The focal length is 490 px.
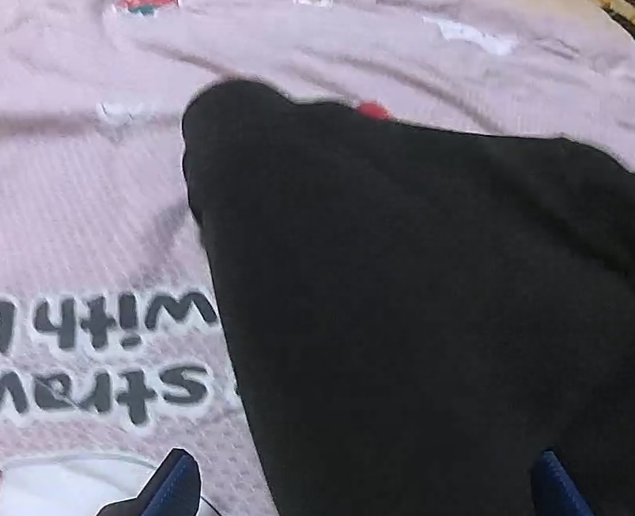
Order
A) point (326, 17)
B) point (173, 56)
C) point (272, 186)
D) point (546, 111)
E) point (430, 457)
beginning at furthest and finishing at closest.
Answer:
point (326, 17) → point (546, 111) → point (173, 56) → point (272, 186) → point (430, 457)

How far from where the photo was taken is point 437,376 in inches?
5.24

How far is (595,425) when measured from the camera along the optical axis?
0.128 meters

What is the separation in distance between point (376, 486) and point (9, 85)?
30.0cm

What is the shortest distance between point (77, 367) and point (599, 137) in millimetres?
375

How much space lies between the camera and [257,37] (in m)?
0.328

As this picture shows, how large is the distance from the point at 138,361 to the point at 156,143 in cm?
11.8

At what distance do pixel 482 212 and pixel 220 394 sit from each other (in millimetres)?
117

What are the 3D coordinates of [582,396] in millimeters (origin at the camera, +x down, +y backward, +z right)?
(43, -135, 85)

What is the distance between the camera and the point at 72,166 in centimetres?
20.9

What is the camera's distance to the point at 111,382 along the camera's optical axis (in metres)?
0.151

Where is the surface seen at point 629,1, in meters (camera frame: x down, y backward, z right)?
(-0.908, -1.208, 0.985)

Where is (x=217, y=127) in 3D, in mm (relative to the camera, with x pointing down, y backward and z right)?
(-53, -190, -41)

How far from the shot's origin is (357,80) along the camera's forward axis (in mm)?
301

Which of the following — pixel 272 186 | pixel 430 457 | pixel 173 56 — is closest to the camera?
pixel 430 457

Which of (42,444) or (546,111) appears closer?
(42,444)

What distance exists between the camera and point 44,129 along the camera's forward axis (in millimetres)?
217

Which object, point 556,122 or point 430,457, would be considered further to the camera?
point 556,122

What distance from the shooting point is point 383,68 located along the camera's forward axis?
31.9cm

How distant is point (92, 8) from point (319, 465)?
385mm

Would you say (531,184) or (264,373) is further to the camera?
(531,184)

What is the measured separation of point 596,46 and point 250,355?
56.8cm

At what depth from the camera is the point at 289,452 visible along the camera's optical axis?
129 millimetres
